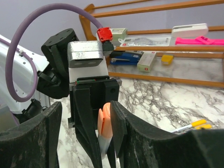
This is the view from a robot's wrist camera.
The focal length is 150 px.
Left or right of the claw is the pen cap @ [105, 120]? It's right for the pen cap @ [105, 120].
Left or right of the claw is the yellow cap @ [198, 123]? It's right for the yellow cap @ [198, 123].
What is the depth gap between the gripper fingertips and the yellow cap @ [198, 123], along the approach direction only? About 0.110 metres, forward only.
